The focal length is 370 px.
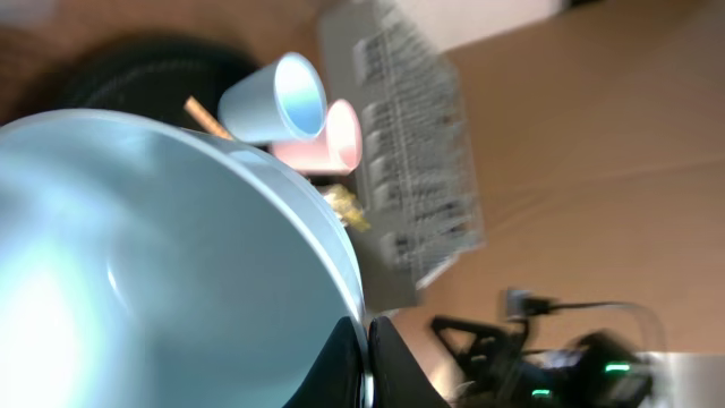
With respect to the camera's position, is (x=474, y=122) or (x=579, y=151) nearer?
(x=579, y=151)

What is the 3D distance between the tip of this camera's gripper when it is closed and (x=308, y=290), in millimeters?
29

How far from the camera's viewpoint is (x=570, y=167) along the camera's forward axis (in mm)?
897

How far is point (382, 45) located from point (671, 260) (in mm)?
792

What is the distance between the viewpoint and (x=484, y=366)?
1.256 feet

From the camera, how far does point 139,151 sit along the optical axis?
104 millimetres

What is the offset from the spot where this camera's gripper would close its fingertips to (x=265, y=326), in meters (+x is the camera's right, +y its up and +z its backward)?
(-0.035, -0.010, -0.036)

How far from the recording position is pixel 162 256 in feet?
0.431

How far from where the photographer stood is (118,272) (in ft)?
0.421

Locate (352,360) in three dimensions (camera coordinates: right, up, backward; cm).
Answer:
(-0.3, -3.1, -7.3)

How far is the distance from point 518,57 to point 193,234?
102.4cm

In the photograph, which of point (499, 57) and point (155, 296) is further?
point (499, 57)

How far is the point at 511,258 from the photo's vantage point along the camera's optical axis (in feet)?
3.127

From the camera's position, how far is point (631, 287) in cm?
83.6

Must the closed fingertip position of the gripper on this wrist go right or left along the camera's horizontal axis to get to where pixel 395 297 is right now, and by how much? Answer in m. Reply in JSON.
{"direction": "right", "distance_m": 0.045}

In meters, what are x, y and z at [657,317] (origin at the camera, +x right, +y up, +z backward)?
(0.653, -0.254, -0.814)

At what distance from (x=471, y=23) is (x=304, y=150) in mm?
740

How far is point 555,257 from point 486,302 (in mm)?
208

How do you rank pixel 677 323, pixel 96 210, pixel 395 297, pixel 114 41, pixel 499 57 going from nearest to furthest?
pixel 96 210 < pixel 114 41 < pixel 395 297 < pixel 677 323 < pixel 499 57

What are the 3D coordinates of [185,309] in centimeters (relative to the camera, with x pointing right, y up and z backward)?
(-6.7, -3.9, -13.6)

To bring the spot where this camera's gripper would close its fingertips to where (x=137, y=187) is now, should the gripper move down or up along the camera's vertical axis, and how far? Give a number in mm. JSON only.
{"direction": "up", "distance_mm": 39}

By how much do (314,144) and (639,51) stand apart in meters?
0.874

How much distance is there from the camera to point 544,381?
0.398m

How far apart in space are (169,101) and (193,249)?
0.234 metres

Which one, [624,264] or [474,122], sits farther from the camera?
[474,122]

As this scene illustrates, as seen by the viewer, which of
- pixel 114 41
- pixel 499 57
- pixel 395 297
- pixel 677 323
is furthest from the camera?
pixel 499 57

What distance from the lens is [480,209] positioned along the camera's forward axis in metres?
0.990
